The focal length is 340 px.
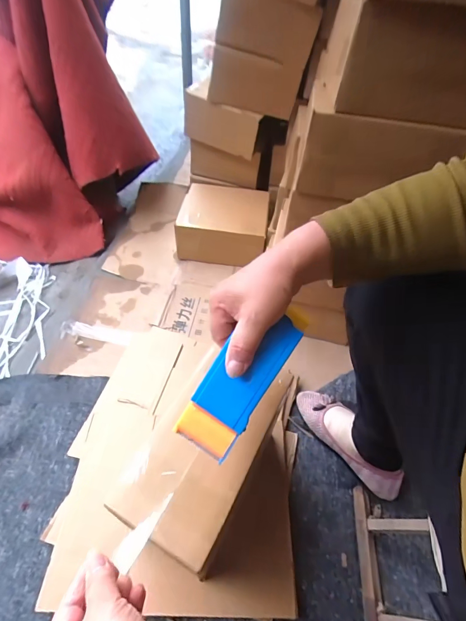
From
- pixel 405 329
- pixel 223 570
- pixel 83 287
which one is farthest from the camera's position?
pixel 83 287

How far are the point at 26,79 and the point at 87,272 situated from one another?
0.61 metres

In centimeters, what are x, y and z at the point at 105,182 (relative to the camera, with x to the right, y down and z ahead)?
(-45.5, -45.7, 120.1)

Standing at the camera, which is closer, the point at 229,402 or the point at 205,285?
the point at 229,402

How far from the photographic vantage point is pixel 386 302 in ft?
1.51

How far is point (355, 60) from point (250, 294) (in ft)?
1.34

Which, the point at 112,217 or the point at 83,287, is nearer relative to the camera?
the point at 83,287

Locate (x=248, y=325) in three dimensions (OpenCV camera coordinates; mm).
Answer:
(14, 14, 303)

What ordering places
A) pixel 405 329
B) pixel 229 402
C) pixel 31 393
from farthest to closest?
1. pixel 31 393
2. pixel 405 329
3. pixel 229 402

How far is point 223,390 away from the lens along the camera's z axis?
1.082 feet

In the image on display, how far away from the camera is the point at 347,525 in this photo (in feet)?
2.00

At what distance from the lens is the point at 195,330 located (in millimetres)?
899

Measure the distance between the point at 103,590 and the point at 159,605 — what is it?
305 mm

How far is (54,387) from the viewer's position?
2.495 feet

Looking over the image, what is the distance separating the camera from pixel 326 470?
665 millimetres

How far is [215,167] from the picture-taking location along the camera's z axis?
49.71 inches

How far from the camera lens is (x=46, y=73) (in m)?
1.01

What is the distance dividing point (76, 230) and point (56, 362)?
50.9 cm

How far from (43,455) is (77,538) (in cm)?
18.3

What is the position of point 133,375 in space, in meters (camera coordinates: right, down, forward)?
(-0.229, 0.150, 0.777)

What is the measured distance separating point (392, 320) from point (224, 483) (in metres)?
0.31

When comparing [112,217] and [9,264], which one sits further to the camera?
[112,217]

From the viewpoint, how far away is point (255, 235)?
100.4cm
